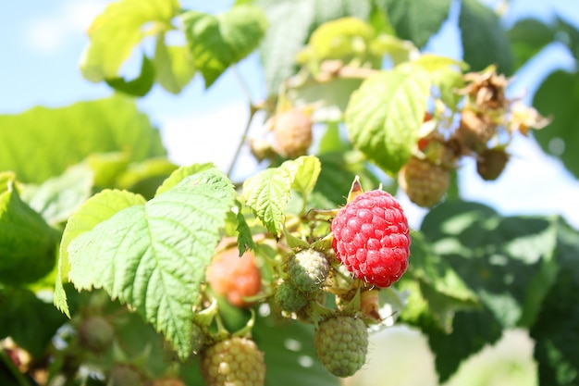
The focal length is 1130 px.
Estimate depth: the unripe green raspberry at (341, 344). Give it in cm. 27.4 cm.
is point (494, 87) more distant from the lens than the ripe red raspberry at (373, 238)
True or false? True.
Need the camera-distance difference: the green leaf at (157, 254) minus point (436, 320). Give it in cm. -13.6 cm.
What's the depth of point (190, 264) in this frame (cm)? 25.8 cm.
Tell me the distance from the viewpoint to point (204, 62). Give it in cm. 36.9 cm.
